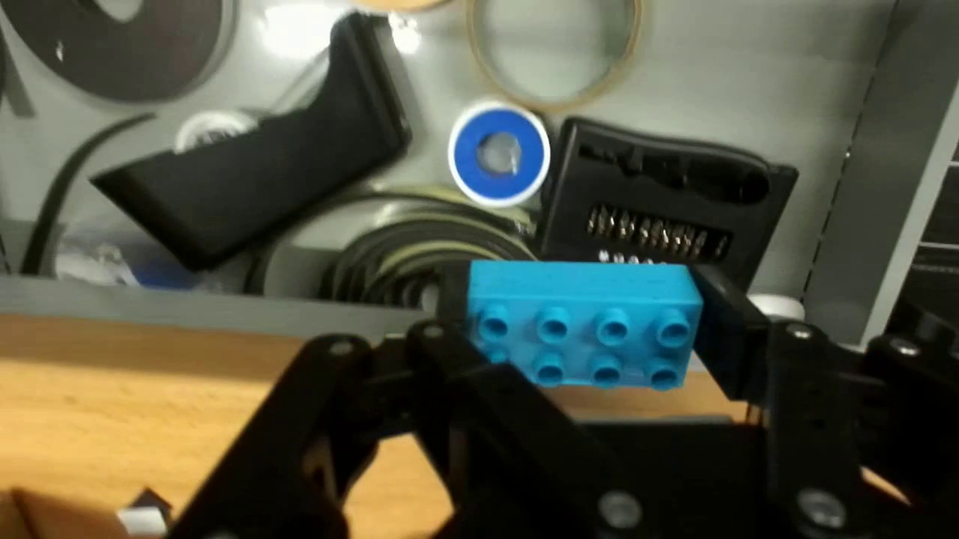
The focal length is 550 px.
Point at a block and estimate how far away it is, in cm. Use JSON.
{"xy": [584, 321], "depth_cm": 15.1}
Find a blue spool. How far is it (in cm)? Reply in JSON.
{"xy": [469, 153], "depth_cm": 33.6}
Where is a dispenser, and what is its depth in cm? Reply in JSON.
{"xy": [285, 169], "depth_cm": 33.4}
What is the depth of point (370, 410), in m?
0.113
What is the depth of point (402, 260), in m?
0.361
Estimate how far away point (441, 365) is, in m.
0.105
